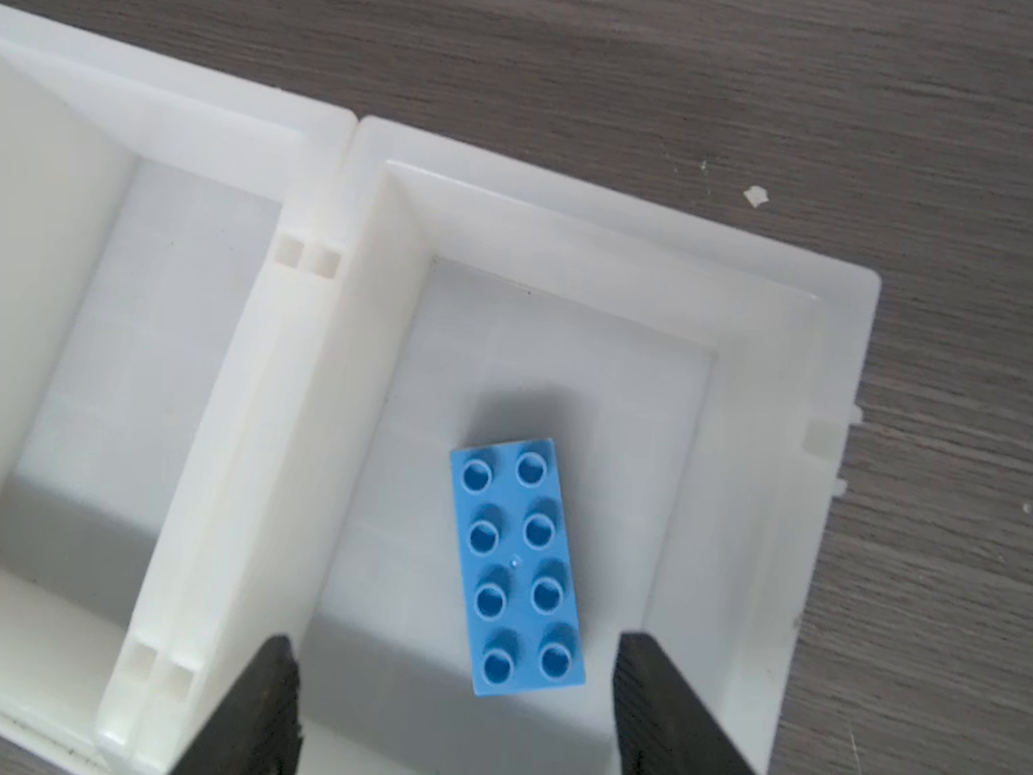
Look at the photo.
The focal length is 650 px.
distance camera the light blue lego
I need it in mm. 184mm
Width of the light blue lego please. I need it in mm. 31mm
